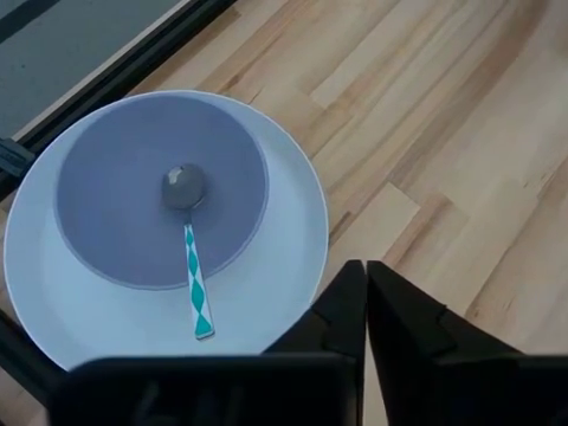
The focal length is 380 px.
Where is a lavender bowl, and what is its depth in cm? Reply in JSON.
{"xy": [161, 130], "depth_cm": 30.9}
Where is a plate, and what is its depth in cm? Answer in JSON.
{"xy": [90, 318], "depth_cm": 30.7}
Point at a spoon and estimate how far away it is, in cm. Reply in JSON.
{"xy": [182, 188], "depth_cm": 32.4}
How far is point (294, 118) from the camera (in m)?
0.39
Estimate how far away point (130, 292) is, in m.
0.32
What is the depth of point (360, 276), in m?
0.09
